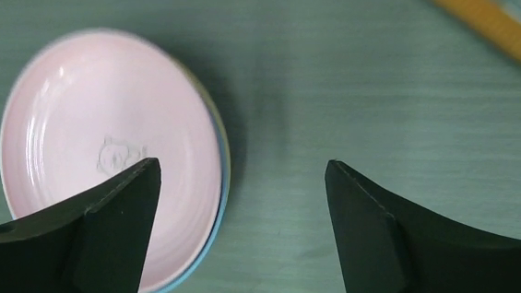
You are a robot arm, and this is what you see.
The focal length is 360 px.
Please say distance from gripper finger tip until the pink plate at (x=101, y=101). Approximately 20.0 centimetres
